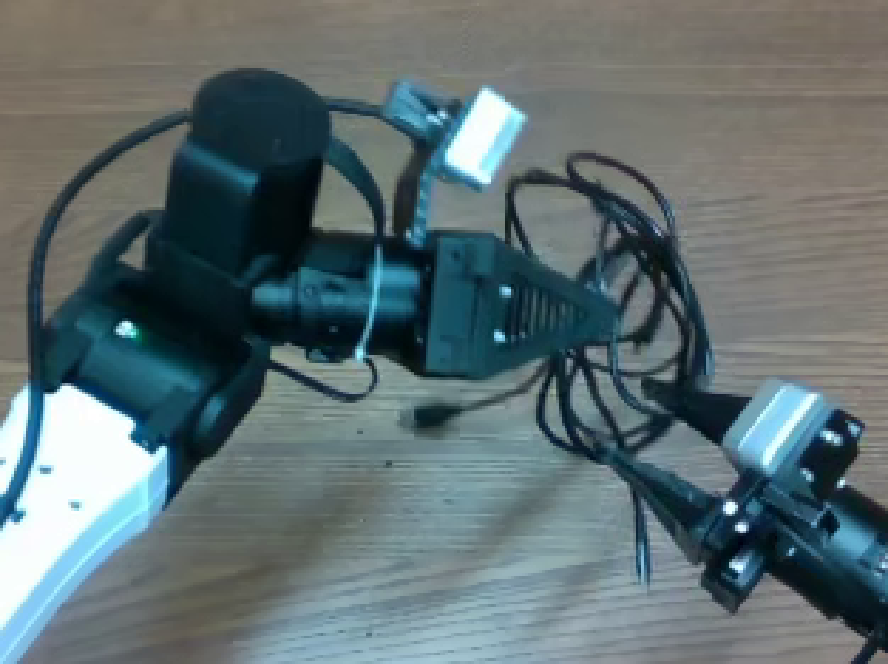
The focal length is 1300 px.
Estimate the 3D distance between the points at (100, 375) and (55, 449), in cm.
3.8
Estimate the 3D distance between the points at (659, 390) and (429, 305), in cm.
16.2
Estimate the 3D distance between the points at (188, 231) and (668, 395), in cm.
27.1
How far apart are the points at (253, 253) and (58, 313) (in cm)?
8.6
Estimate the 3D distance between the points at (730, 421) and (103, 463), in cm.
31.2
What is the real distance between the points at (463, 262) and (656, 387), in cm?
15.9
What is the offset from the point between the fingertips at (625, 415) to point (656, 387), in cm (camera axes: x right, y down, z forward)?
1.3, -1.5, -1.1
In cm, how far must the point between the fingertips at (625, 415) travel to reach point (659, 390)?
2.3
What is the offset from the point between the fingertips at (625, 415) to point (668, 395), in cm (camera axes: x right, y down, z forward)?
1.8, -1.0, -1.6
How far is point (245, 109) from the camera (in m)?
0.519
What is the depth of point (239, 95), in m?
0.524
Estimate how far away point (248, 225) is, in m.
0.511
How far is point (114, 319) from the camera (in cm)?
52.7
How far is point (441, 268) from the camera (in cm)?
55.5
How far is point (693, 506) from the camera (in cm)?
61.6
